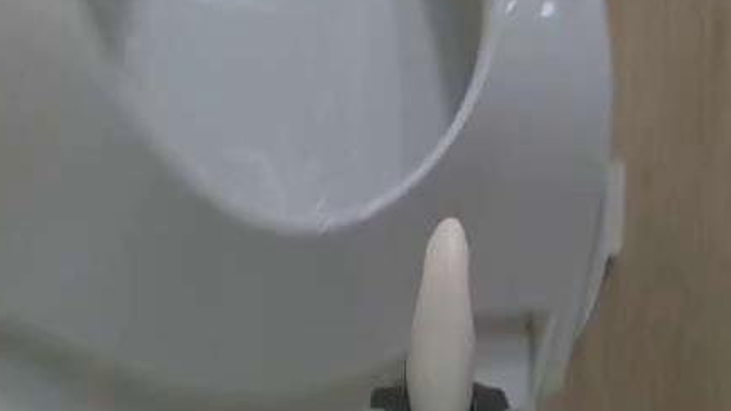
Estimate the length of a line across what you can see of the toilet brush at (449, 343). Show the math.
True span ≈ 2.2 cm
Edge pixels: (409, 341), (475, 345)
Span in pixels = √((475 - 409)² + (345 - 341)²) = 66 px
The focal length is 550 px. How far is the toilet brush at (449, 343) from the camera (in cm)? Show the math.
Distance = focal length · true span / span in pixels = 550 · 2.2 / 66 = 18.3 cm
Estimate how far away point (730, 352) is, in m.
0.548
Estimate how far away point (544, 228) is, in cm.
30.3
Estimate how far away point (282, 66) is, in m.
0.316
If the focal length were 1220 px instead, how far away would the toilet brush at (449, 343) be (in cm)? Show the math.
Distance = focal length · true span / span in pixels = 1220 · 2.2 / 66 = 40.7 cm
